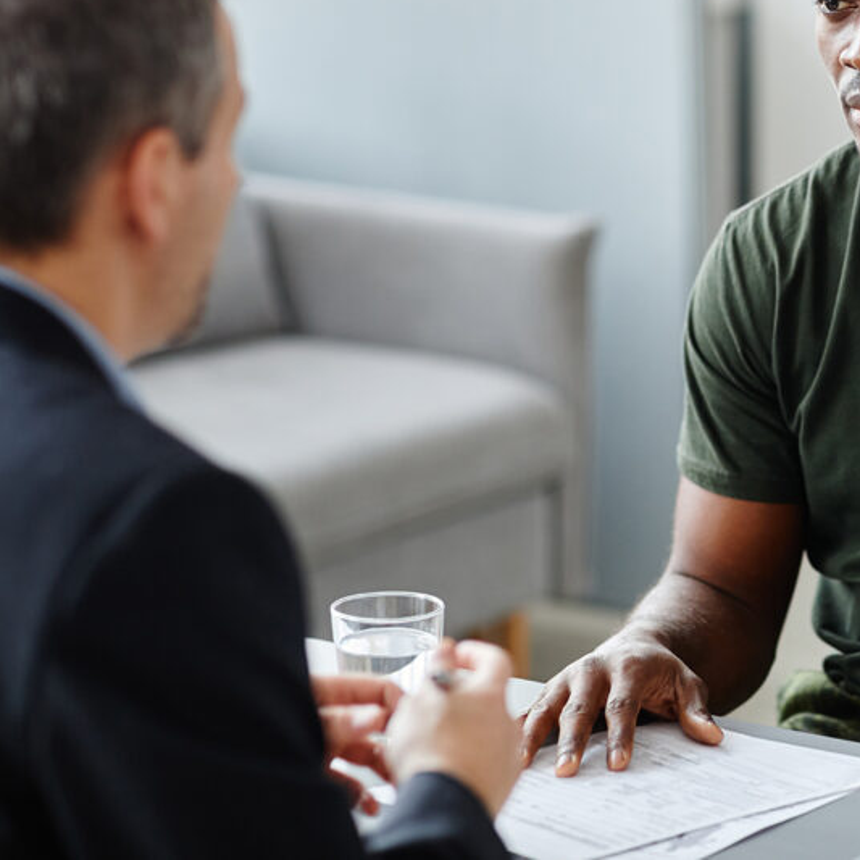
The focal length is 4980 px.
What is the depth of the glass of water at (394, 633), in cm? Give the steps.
Edge pixels: (332, 631), (443, 631)
Actual span: about 7.4 cm
Span in pixels = 443 - 332 = 111 px
Distance = focal length * actual span / span in pixels = 4980 * 7.4 / 111 = 332.0 cm
